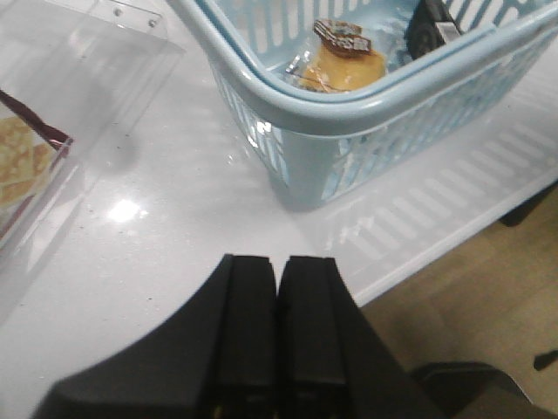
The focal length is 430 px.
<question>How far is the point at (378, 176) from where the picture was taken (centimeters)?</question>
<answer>41 cm</answer>
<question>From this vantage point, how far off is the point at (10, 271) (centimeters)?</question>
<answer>37 cm</answer>
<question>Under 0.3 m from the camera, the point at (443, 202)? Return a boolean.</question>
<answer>False</answer>
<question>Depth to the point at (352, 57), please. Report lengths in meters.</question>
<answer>0.40 m</answer>
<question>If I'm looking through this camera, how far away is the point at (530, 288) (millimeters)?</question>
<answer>1125 mm</answer>
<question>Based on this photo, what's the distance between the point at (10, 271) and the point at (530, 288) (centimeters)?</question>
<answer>118 cm</answer>
